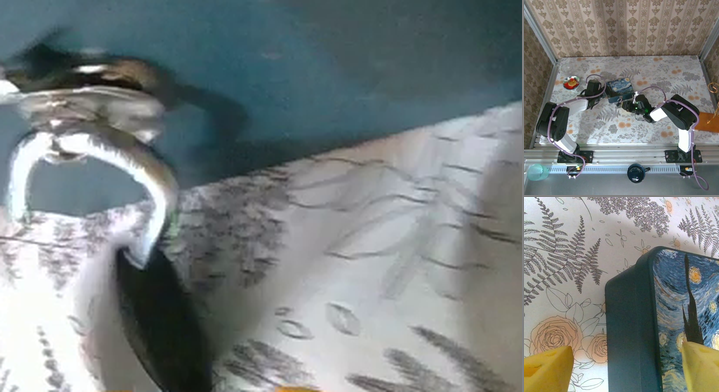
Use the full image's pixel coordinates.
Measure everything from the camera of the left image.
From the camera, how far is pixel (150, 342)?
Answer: 12.7 cm.
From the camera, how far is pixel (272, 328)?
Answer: 11.8 cm.
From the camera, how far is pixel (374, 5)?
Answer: 7.1 cm.
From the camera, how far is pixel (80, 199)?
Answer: 14.8 cm.
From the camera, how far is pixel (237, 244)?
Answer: 12.7 cm.
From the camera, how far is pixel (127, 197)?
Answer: 14.9 cm.
